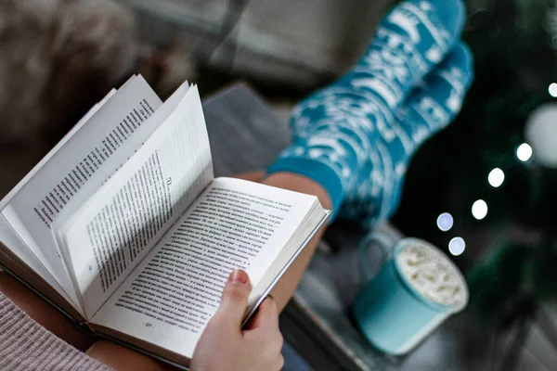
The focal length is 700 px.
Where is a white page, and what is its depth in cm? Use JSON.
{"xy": [138, 202], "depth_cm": 47.5}
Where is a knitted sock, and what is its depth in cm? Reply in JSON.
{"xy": [408, 139], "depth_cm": 82.4}
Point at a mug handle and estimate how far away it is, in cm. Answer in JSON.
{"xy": [382, 246], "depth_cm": 70.3}
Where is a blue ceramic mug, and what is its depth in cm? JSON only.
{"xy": [408, 294], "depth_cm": 60.4}
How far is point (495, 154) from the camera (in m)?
0.805
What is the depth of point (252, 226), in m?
0.500
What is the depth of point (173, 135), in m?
0.476
